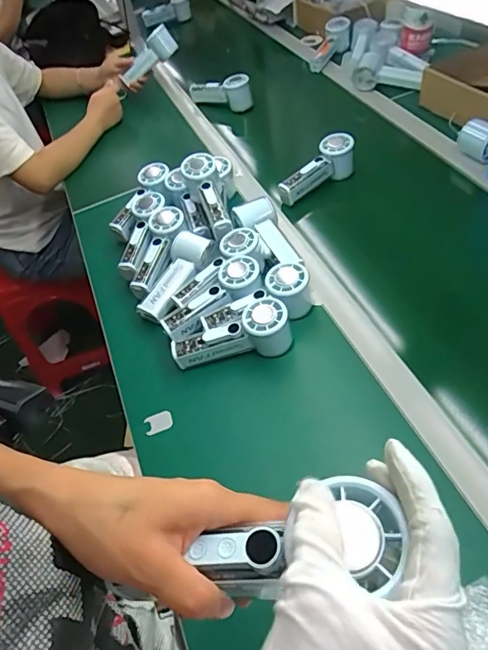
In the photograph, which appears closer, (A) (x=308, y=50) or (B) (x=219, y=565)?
(B) (x=219, y=565)

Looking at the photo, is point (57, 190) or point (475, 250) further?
point (57, 190)

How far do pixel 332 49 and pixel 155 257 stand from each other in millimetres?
774

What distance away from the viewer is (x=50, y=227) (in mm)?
1133

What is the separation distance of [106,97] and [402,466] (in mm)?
1103

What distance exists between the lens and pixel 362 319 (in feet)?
2.60

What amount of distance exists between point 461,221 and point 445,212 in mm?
57

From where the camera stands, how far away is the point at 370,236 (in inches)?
35.71

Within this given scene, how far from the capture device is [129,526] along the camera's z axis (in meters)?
0.22

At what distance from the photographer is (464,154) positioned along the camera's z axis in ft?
2.60

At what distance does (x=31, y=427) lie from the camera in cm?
31.2

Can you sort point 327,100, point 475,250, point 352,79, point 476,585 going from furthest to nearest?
point 327,100, point 352,79, point 475,250, point 476,585

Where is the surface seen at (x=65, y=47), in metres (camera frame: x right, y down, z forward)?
(-0.500, -0.778, 1.300)

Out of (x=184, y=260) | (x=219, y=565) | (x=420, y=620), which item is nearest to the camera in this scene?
(x=420, y=620)

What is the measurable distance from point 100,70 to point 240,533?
1167 mm

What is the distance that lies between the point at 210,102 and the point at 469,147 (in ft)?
1.94

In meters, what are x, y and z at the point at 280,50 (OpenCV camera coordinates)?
(0.099, -0.739, 1.250)

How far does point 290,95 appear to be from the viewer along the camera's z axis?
1.27 meters

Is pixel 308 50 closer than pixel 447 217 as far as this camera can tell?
No

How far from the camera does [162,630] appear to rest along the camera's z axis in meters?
0.39

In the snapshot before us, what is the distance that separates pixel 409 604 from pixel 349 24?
1.21m

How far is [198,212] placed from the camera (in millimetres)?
769

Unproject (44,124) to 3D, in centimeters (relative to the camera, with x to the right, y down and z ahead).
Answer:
(-51.3, -51.5, 119.1)
